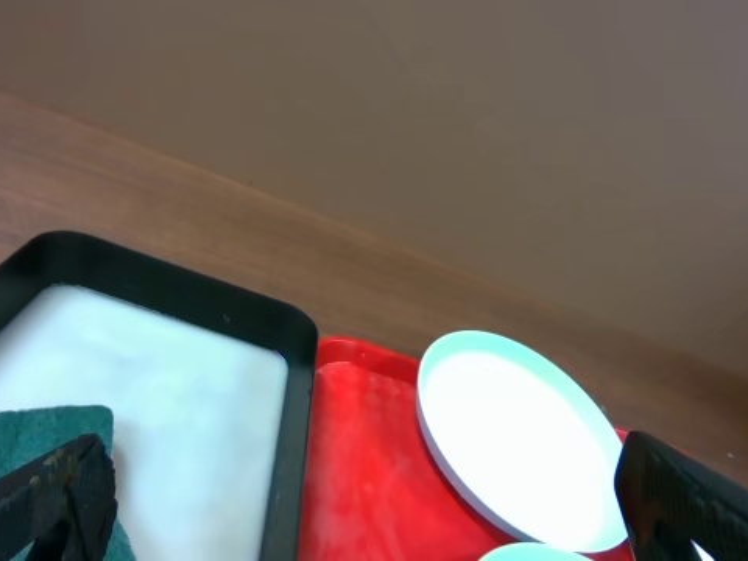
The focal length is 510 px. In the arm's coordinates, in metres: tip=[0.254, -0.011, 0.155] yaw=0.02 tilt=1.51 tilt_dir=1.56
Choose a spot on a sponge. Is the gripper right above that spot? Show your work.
Sponge: pixel (16, 435)
Going straight down, the gripper lands: below the image
Gap right in the image ≈ -0.101 m
Gap up in the image ≈ 0.087 m
Image right, in the arm's axes = (cos(yaw), sin(yaw)) = (cos(0.02), sin(0.02)) = (1.000, 0.020)
Image up, in the arm's axes = (-sin(yaw), cos(yaw)) = (-0.020, 1.000)
Move = gap right × image right + gap up × image up = -0.101 × (1.000, 0.020) + 0.087 × (-0.020, 1.000) = (-0.103, 0.085) m
Goal = tip + move = (0.254, -0.011) + (-0.103, 0.085) = (0.151, 0.074) m
Length of the move = √((-0.103)² + 0.085²) = 0.134 m
Lined up (within 0.02 m)? 0.134 ≥ 0.02, so no
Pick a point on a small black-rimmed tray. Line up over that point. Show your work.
Small black-rimmed tray: pixel (89, 326)
Going straight down, the gripper lands: below the image
Gap right in the image ≈ -0.117 m
Gap up in the image ≈ 0.195 m
Image right, in the arm's axes = (cos(yaw), sin(yaw)) = (cos(0.02), sin(0.02)) = (1.000, 0.020)
Image up, in the arm's axes = (-sin(yaw), cos(yaw)) = (-0.020, 1.000)
Move = gap right × image right + gap up × image up = -0.117 × (1.000, 0.020) + 0.195 × (-0.020, 1.000) = (-0.121, 0.193) m
Goal = tip + move = (0.254, -0.011) + (-0.121, 0.193) = (0.133, 0.182) m
Length of the move = √((-0.121)² + 0.193²) = 0.228 m
Lined up already (within 0.02 m)? 0.228 ≥ 0.02, so no
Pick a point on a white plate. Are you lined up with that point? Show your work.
White plate: pixel (522, 438)
Going straight down, the gripper lands: below the image
Gap right in the image ≈ 0.207 m
Gap up in the image ≈ 0.220 m
Image right, in the arm's axes = (cos(yaw), sin(yaw)) = (cos(0.02), sin(0.02)) = (1.000, 0.020)
Image up, in the arm's axes = (-sin(yaw), cos(yaw)) = (-0.020, 1.000)
Move = gap right × image right + gap up × image up = 0.207 × (1.000, 0.020) + 0.220 × (-0.020, 1.000) = (0.203, 0.224) m
Goal = tip + move = (0.254, -0.011) + (0.203, 0.224) = (0.457, 0.213) m
Length of the move = √(0.203² + 0.224²) = 0.302 m
Lined up (within 0.02 m)? 0.302 ≥ 0.02, so no
